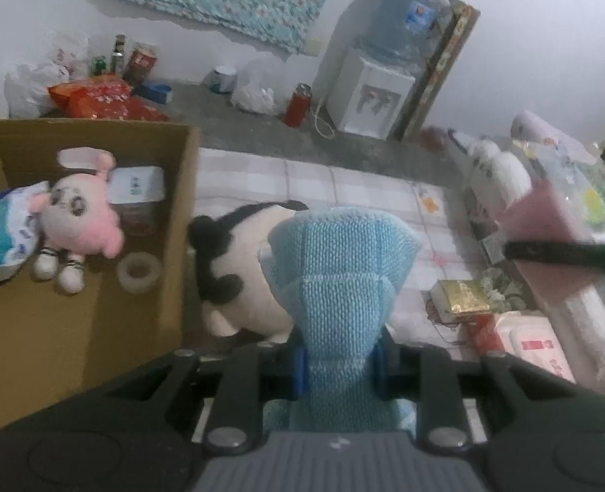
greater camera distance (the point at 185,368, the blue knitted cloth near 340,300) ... the blue knitted cloth near 340,300
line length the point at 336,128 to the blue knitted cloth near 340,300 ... 168.3 centimeters
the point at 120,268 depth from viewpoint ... 36.4 centimeters
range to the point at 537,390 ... 7.4 centimeters
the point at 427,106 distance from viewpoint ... 172.6 centimeters
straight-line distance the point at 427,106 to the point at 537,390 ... 190.0 centimeters
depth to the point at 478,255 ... 57.1 centimeters
